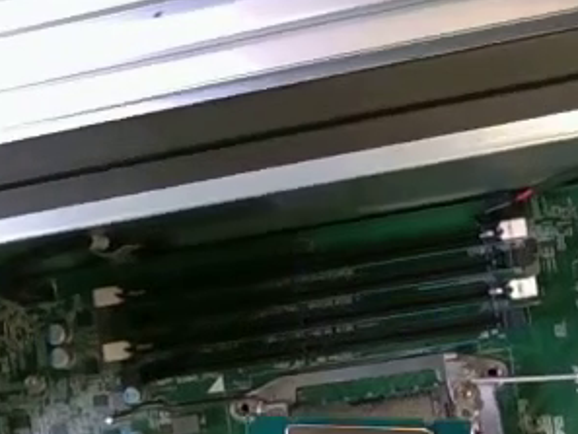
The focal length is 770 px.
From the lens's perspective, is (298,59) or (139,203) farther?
(298,59)

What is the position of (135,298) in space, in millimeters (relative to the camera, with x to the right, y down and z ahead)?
(-59, 31, 292)

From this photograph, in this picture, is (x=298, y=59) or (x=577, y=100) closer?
(x=577, y=100)

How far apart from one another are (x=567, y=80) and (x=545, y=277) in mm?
157

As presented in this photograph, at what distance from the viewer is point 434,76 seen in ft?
0.448

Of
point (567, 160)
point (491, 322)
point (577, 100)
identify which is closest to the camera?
point (577, 100)

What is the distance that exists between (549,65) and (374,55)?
187 mm

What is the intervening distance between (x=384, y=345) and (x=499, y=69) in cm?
16.3

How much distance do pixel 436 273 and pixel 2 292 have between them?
17.0cm

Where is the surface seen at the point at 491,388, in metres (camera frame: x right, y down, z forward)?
(0.072, 0.061, 0.267)

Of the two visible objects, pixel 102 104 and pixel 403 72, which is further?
pixel 102 104

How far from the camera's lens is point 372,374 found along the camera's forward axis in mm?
279

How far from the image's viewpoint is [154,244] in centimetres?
29.4

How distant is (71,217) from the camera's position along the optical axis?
0.144 m

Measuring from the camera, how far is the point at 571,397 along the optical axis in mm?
271

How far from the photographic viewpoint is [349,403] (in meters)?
0.278

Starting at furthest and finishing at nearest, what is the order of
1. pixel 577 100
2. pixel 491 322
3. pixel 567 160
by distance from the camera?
pixel 491 322, pixel 567 160, pixel 577 100

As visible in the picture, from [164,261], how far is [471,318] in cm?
11.8

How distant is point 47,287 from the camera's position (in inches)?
11.98

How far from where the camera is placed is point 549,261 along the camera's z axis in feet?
0.912

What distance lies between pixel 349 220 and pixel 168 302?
76 mm

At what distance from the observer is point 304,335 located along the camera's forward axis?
11.25 inches

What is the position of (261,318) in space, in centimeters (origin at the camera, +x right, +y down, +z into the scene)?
(-1.0, 3.9, 28.8)
